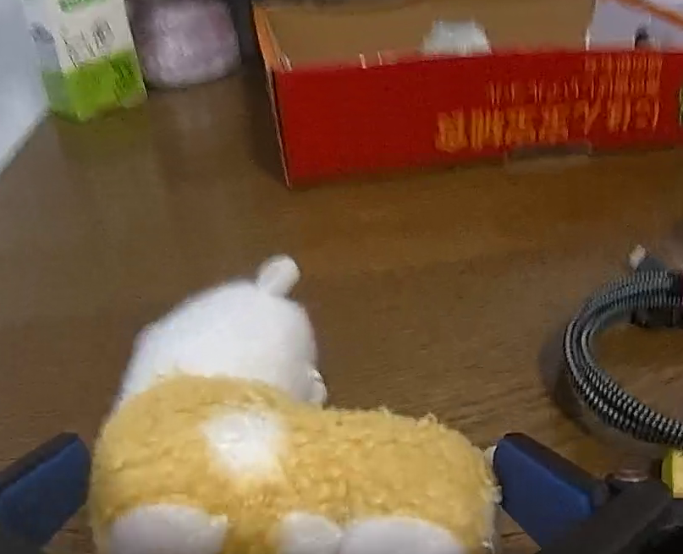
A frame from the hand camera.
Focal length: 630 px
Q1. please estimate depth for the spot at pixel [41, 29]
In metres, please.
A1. About 0.479 metres.

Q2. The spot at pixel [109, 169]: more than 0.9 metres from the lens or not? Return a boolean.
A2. False

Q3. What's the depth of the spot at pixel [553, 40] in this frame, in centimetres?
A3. About 55.6 centimetres.

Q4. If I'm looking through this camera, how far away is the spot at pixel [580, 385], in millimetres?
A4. About 195 millimetres.

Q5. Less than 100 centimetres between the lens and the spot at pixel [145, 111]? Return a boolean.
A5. True

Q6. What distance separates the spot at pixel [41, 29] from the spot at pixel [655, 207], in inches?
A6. About 19.6 inches.

